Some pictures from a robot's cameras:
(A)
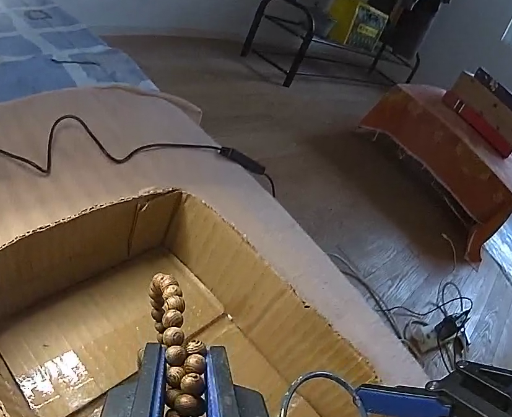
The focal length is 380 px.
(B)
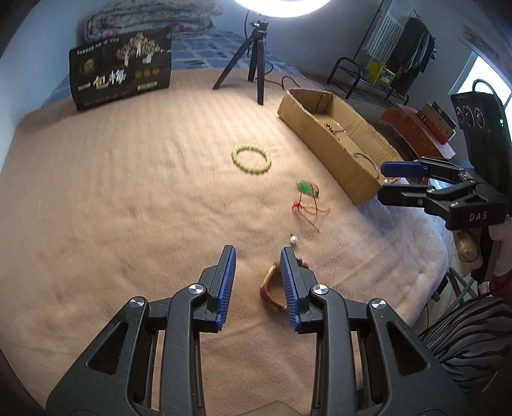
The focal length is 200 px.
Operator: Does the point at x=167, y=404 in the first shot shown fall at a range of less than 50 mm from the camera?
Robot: Nope.
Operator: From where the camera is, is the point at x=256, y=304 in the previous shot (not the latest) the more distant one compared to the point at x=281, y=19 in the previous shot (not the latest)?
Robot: Nope.
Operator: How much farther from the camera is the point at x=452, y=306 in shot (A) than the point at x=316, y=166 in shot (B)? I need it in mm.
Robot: 691 mm.
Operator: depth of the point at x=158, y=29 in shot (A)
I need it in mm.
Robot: 1660 mm.
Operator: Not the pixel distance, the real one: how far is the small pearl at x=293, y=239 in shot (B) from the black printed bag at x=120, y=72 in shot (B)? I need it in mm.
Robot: 455 mm.
